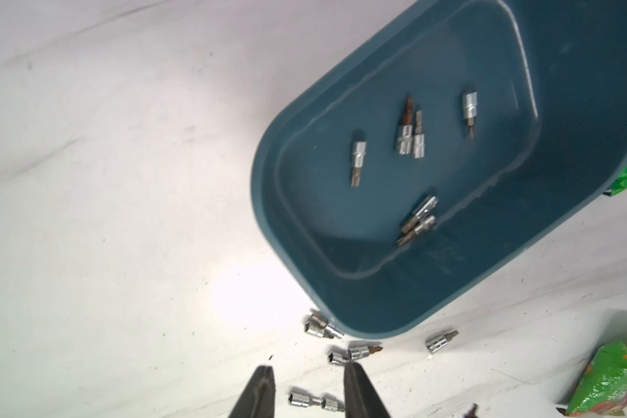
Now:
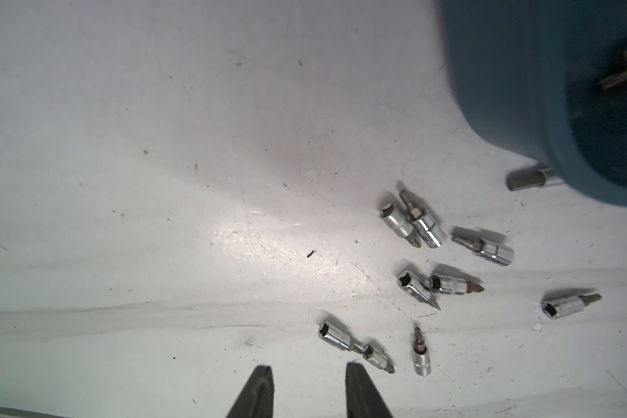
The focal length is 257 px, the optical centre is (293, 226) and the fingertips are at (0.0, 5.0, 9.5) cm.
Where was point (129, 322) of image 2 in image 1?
out of view
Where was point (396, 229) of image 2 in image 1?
[315, 335]
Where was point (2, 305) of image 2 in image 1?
out of view
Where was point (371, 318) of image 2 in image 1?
[320, 382]
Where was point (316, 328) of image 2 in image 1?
[286, 397]
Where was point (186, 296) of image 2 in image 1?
[201, 400]
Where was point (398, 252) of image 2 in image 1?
[323, 342]
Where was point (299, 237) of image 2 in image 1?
[261, 351]
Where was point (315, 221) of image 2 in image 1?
[268, 341]
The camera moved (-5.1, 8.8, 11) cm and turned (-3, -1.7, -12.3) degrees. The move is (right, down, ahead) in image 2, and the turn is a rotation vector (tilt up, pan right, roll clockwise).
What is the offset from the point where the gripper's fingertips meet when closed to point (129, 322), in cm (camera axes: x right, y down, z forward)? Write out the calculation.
In image 1: out of view, so can't triangulate
Estimated depth ≈ 16.9 cm
Right of the camera ≈ -10.9 cm
Down from the camera ≈ 5.9 cm
From the fingertips = (right, down, depth) - fingertips = (-10.9, 5.9, 16.9) - (0.0, 5.0, 9.5) = (-10.9, 0.9, 7.4) cm
Between the fingers? no
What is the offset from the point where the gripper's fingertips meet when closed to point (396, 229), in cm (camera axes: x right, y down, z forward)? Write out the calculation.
In image 1: (315, 335)
Lens distortion: small
With the camera's turn undone = (315, 335) rotated by (3, 1.7, 12.3) degrees = (300, 323)
Parallax in x = 300 - 396 = -96 px
Pixels from centre = 300 - 293 = 7 px
Depth = (focal length × move right - pixels from centre × move ahead) / parallax = (257 × (-5.1) - 7 × 11) / (-96) = (-1310.7 - 77) / (-96) = -1387.7 / (-96) = 14.5 cm
Right of the camera = (x - centre x) × depth / focal length = (396 - 293) × 14.5 / 257 = 5.8 cm
Down from the camera = (y - centre y) × depth / focal length = (229 - 226) × 14.5 / 257 = 0.2 cm
From the fingertips = (right, down, depth) - fingertips = (5.8, 0.2, 14.5) - (0.0, 5.0, 9.5) = (5.8, -4.8, 5.0) cm
Between the fingers? no
